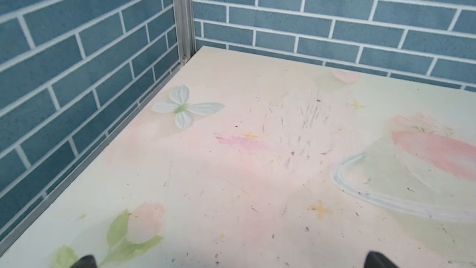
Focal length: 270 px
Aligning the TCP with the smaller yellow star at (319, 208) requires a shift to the right.
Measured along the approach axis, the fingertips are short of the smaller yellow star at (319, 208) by 6 in.
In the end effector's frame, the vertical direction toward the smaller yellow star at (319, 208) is down.
